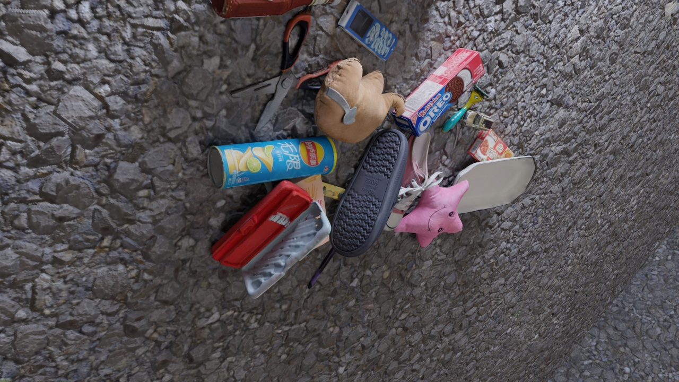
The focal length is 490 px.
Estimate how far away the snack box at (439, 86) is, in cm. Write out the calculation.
Edges: (399, 128), (478, 52)
True size: about 22.2 cm
Size in the image = sqrt((478 - 399)^2 + (128 - 52)^2) = 110 px
Depth = focal length * true size / size in the image = 490 * 22.2 / 110 = 98.9 cm
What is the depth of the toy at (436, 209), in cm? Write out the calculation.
Edges: (394, 231), (468, 182)
True size: about 20.7 cm
Size in the image = sqrt((468 - 394)^2 + (231 - 182)^2) = 89 px
Depth = focal length * true size / size in the image = 490 * 20.7 / 89 = 114.0 cm
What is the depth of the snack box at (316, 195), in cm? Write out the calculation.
Edges: (305, 176), (327, 242)
True size: about 13.0 cm
Size in the image = sqrt((327 - 305)^2 + (242 - 176)^2) = 70 px
Depth = focal length * true size / size in the image = 490 * 13.0 / 70 = 91.0 cm
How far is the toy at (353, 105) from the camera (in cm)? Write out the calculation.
Edges: (319, 130), (382, 74)
True size: about 15.0 cm
Size in the image = sqrt((382 - 319)^2 + (130 - 74)^2) = 84 px
Depth = focal length * true size / size in the image = 490 * 15.0 / 84 = 87.5 cm
